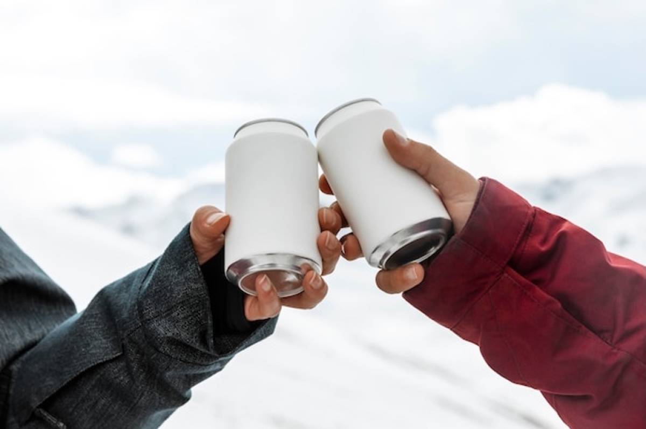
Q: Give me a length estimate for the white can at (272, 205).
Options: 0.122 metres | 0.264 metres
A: 0.122 metres
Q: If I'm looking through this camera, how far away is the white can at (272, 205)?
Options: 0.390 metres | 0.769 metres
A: 0.769 metres
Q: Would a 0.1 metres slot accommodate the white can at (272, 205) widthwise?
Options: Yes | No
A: Yes
